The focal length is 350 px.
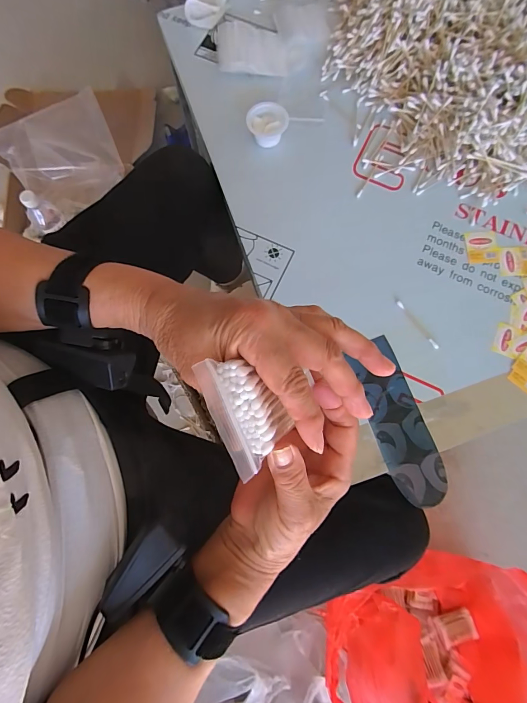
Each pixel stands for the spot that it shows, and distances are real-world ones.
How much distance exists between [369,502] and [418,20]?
1.976 ft

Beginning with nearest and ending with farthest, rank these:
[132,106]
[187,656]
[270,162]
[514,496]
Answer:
[187,656] → [270,162] → [514,496] → [132,106]

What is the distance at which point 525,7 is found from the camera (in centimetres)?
46.1

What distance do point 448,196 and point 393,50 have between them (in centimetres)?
20.8

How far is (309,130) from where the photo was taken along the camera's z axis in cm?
49.1

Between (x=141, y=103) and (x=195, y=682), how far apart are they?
1268 mm

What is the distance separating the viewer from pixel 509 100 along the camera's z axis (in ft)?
1.43

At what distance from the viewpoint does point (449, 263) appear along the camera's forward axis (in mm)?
445

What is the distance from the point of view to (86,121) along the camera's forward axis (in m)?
0.87

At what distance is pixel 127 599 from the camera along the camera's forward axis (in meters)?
0.24

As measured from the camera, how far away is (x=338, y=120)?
19.17 inches

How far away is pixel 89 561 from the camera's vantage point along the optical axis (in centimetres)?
25.2

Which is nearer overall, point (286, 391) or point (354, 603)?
point (286, 391)

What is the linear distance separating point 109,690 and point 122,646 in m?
0.02

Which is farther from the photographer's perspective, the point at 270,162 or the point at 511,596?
the point at 511,596

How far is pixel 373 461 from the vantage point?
395 millimetres

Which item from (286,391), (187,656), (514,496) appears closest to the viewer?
(286,391)

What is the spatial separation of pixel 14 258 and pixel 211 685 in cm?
67.1

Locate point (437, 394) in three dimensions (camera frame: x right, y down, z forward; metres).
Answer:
(0.204, 0.050, 0.412)

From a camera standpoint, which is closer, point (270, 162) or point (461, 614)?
point (270, 162)

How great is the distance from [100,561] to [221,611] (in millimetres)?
99

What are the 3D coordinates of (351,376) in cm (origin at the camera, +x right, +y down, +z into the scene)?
(5.5, 1.6, 21.8)

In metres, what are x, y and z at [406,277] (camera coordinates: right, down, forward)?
(0.180, -0.093, 0.441)
